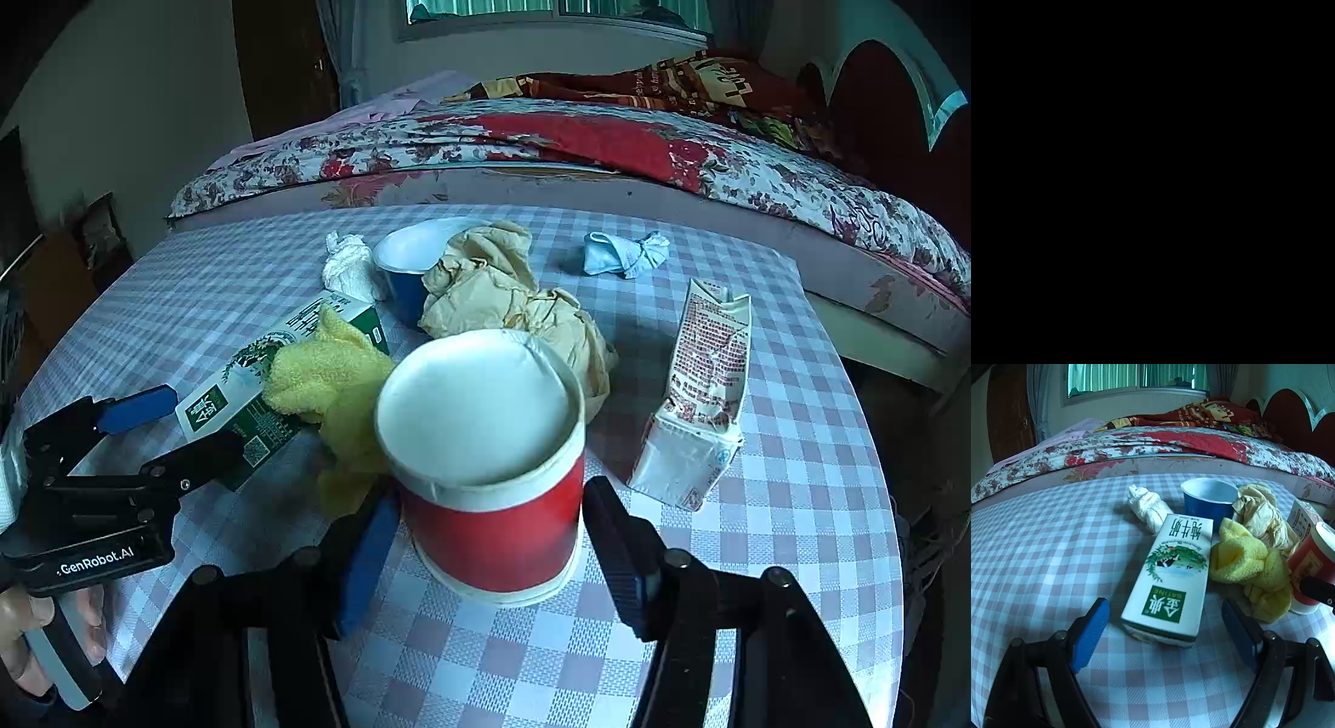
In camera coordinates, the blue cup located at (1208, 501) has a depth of 18.7 cm.
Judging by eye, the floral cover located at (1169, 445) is 41.4 cm from the camera.
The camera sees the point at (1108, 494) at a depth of 32.0 cm.
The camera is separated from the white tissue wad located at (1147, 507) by 22.4 cm.
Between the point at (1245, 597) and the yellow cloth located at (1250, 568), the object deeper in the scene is the point at (1245, 597).
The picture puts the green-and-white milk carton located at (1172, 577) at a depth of 12.7 cm.
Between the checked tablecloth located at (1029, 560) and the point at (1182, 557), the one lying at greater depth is the checked tablecloth located at (1029, 560).
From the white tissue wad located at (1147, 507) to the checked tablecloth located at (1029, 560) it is 18.3 cm.
